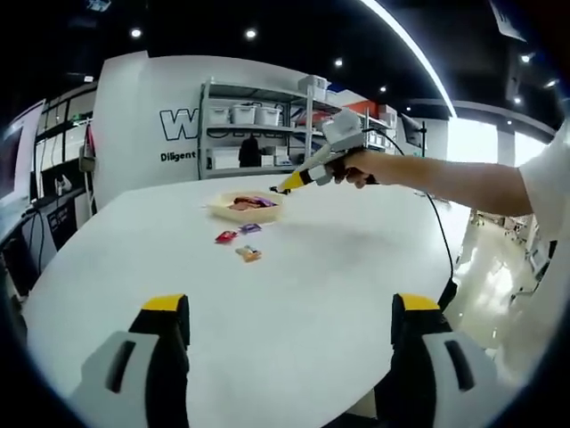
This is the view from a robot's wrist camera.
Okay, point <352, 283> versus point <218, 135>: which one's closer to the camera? Point <352, 283>.
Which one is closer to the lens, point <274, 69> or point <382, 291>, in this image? Point <382, 291>.
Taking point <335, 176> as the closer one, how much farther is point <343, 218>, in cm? About 13.3cm.
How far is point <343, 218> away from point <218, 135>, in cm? About 250.6cm.
